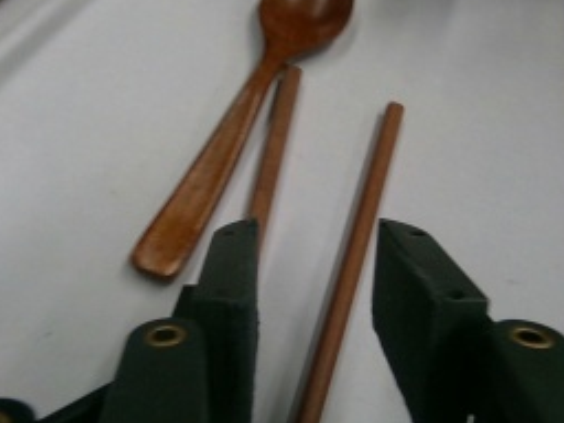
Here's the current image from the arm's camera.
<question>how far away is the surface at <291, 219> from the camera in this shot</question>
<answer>16.9 cm</answer>
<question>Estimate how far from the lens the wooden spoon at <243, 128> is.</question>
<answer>18.1 cm</answer>
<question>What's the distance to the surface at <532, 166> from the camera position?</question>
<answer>20.6 cm</answer>
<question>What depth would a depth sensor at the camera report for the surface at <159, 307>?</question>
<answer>14.3 cm</answer>
